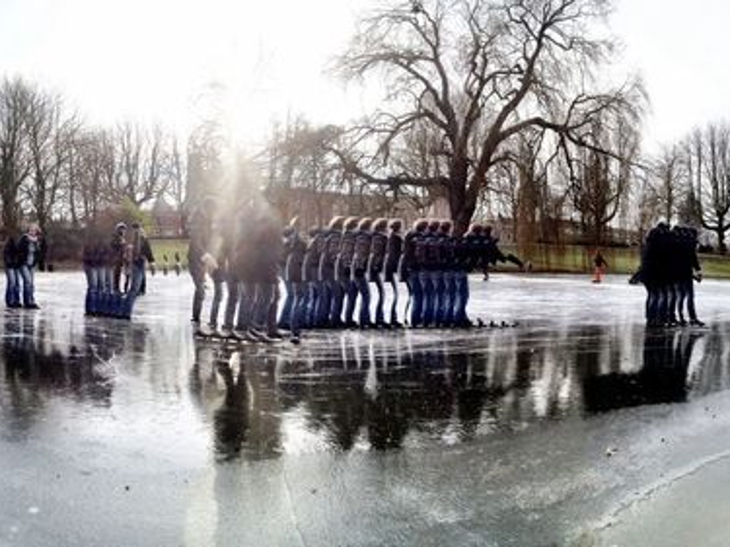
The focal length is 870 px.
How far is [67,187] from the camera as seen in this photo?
6312cm

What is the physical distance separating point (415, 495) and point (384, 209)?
2444 centimetres

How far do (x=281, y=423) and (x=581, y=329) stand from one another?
1043cm

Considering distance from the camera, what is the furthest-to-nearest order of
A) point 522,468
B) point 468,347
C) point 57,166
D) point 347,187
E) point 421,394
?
point 57,166 > point 347,187 > point 468,347 > point 421,394 > point 522,468

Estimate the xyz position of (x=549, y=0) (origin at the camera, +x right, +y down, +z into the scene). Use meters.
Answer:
(6.83, -10.05, 32.00)

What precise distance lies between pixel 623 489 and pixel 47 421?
15.7ft

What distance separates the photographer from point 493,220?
30.5 m

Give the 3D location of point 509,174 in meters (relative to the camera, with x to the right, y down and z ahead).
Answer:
(5.00, -3.44, 30.12)

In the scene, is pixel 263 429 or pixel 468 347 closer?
pixel 263 429

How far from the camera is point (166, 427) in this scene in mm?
7409

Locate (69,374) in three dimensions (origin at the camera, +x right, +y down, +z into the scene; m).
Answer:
(-3.40, 1.17, 10.12)

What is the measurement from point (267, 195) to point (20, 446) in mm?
19570

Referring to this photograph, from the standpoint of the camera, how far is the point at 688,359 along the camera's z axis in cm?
1270

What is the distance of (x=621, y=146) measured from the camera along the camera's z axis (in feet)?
94.9

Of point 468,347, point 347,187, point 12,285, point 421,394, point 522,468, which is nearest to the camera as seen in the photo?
point 522,468

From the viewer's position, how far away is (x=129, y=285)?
59.6 feet

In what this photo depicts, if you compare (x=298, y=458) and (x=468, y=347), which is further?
(x=468, y=347)

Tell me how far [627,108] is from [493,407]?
23293mm

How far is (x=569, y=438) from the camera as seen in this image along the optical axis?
7301 mm

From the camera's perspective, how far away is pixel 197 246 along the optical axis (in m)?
16.3

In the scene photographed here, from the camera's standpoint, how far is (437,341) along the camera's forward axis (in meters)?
14.2

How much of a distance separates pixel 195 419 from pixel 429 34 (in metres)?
28.3

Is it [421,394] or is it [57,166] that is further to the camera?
[57,166]
